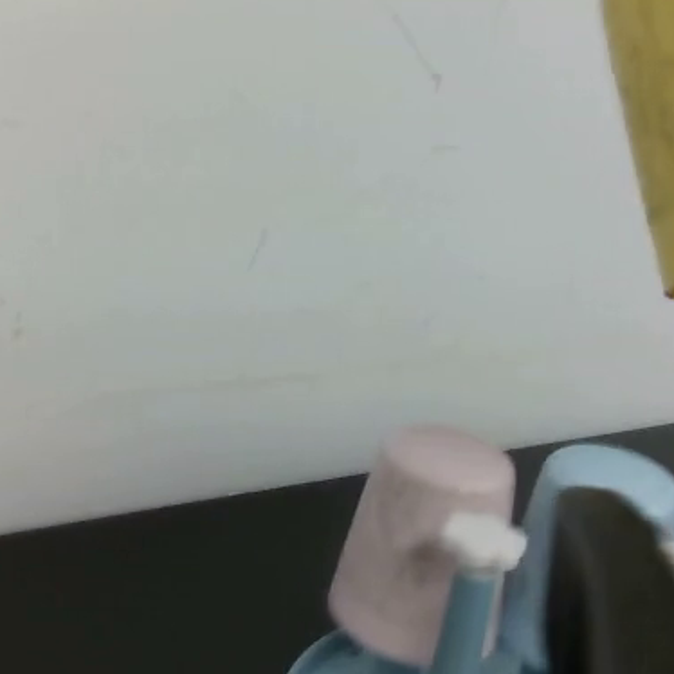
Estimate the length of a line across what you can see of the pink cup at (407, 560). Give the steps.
True size ≈ 10.7 cm
Endpoints: (364, 646), (469, 437)
Apparent size = √((469 - 364)² + (646 - 437)²) = 234 px
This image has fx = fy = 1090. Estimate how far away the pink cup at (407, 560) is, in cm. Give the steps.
Depth = focal length × true size / apparent size = 1090 × 10.7 / 234 = 49.8 cm
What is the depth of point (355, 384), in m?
0.765
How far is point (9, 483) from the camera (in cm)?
65.6
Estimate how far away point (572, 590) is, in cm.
10.2
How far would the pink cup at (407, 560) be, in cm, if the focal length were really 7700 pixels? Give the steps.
Depth = focal length × true size / apparent size = 7700 × 10.7 / 234 = 352.1 cm
